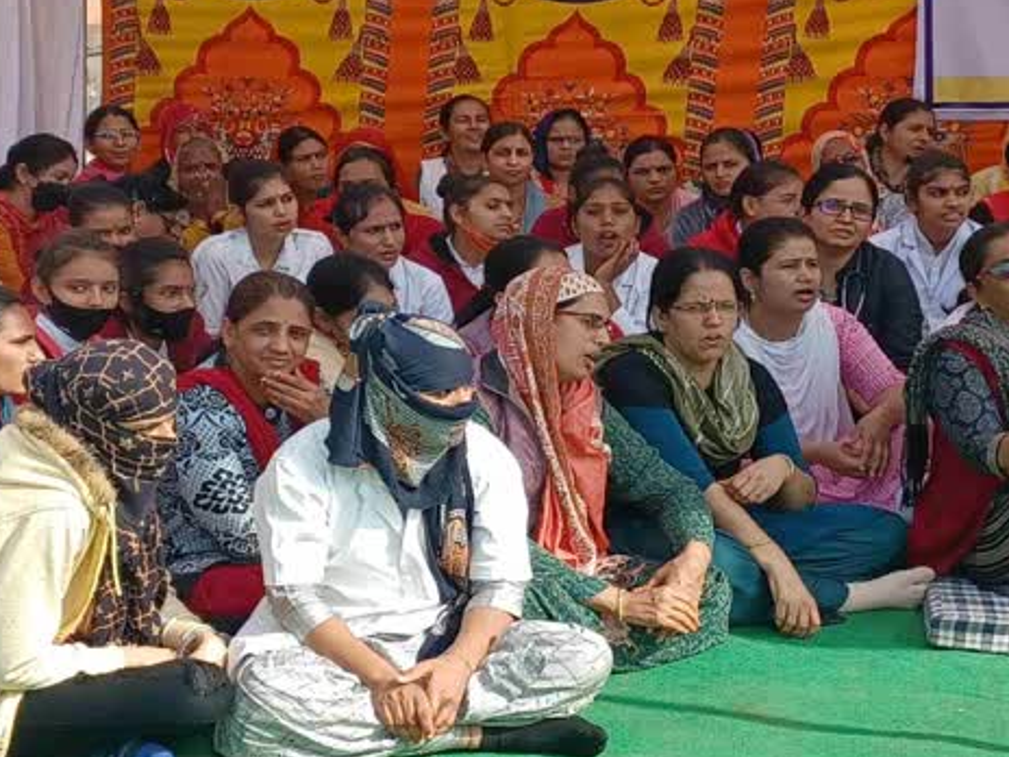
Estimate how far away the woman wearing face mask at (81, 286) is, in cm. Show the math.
Opposite edges: (70, 230), (69, 353)
Physical size: about 29.3 cm
Size in the image = sqrt((70 - 69)^2 + (353 - 230)^2) = 123 px
Focal length: about 2100 px
Depth = focal length * physical size / size in the image = 2100 * 29.3 / 123 = 500.2 cm
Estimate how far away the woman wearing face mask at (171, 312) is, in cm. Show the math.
Opposite edges: (141, 237), (179, 371)
Physical size: about 34.6 cm
Size in the image = sqrt((179 - 141)^2 + (371 - 237)^2) = 139 px
Depth = focal length * physical size / size in the image = 2100 * 34.6 / 139 = 522.7 cm
